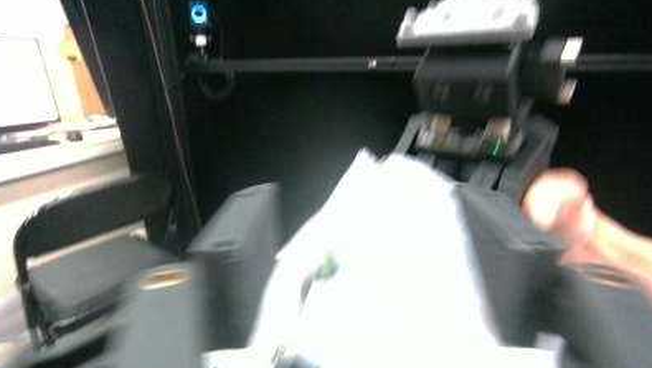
The surface at (x=108, y=228) and the surface at (x=565, y=137) are 131 centimeters apart.
Looking through the camera, the surface at (x=565, y=137) is about 95 centimeters away.
The camera's distance to the surface at (x=637, y=210) comes out to 92 centimeters.
Between the surface at (x=388, y=18) and the surface at (x=215, y=111), the distance is 82 centimeters.
The surface at (x=388, y=18) appears at a camera distance of 115 centimeters.
Seen from the camera, the surface at (x=215, y=111) lies at a depth of 155 centimeters.
The surface at (x=347, y=134) lies at roughly 133 centimeters from the camera.
For the surface at (x=200, y=190) versus the surface at (x=108, y=228), closer to the camera is the surface at (x=108, y=228).
